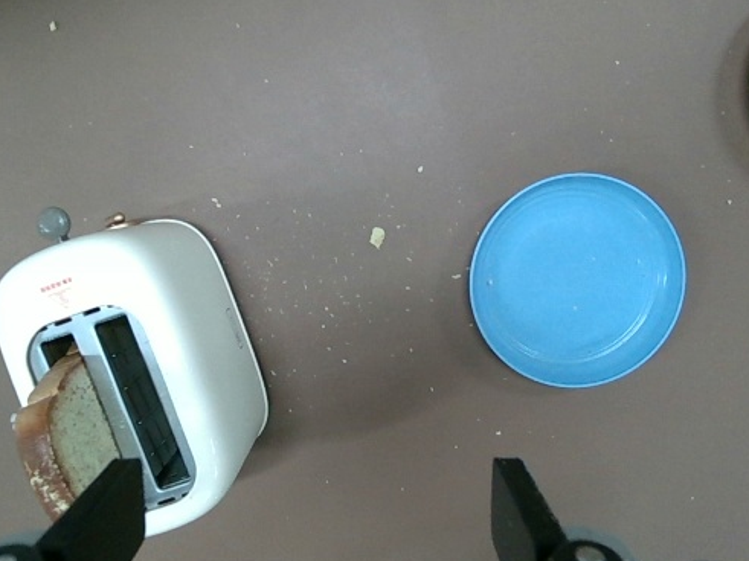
1. Would a rule saying the gripper must be to the right of the toaster, in the camera's view, be satisfied?
a) no
b) yes
b
2. From the camera's view, does the toaster add to the count of things on the gripper's left side?
a) no
b) yes
b
